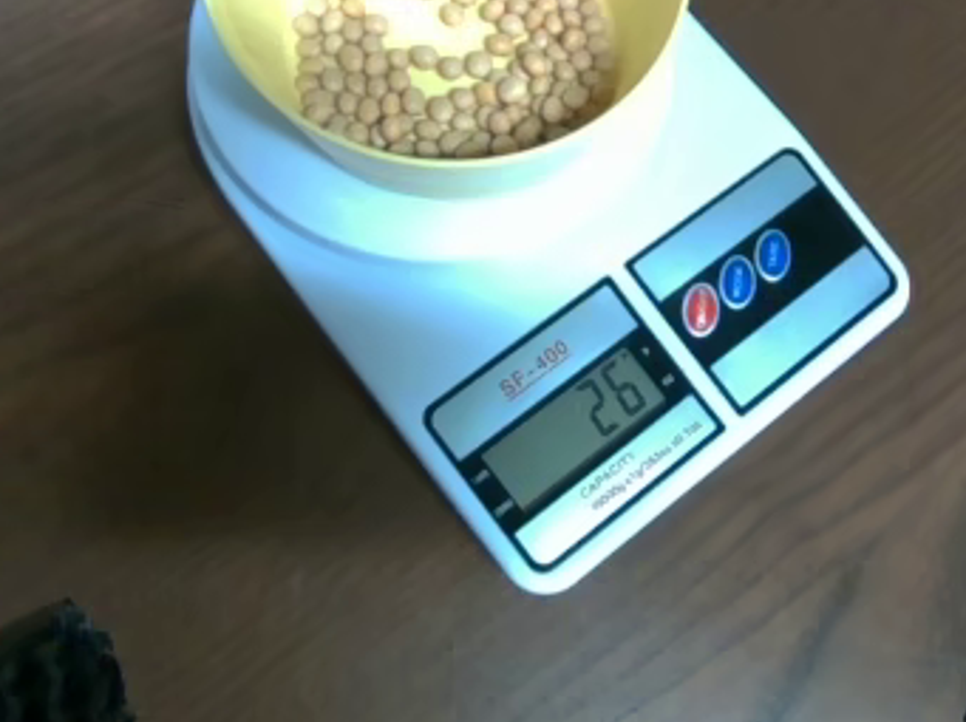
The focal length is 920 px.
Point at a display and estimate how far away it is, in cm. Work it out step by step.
Pixel: (613, 397)
Edges: (503, 482), (644, 373)
Span in the image = √((644 - 503)² + (482 - 373)²) = 178 px
Physical span ≈ 5.0 cm
Depth = focal length × physical span / span in the image = 920 × 5.0 / 178 = 25.8 cm
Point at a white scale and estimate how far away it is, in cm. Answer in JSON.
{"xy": [582, 321], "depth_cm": 26.3}
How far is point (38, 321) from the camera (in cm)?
27.2
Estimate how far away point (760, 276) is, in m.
0.274
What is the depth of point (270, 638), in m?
0.252
